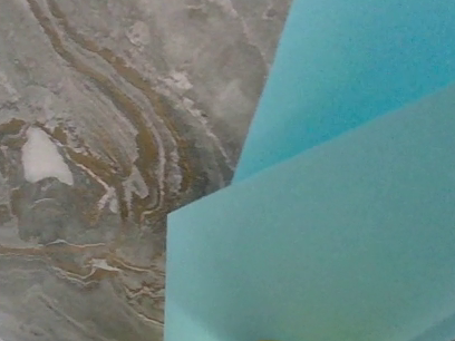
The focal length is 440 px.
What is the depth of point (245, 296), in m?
0.106
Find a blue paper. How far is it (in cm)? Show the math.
Position in the image: (426, 218)
Edges: (352, 129), (452, 339)
Size in pixels = √((452 − 352)² + (339 − 129)²) = 233 px
True size ≈ 4.8 cm
Depth = focal length × true size ÷ size in pixels = 440 × 4.8 ÷ 233 = 9.1 cm
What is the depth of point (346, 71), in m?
0.084
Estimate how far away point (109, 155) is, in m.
0.119
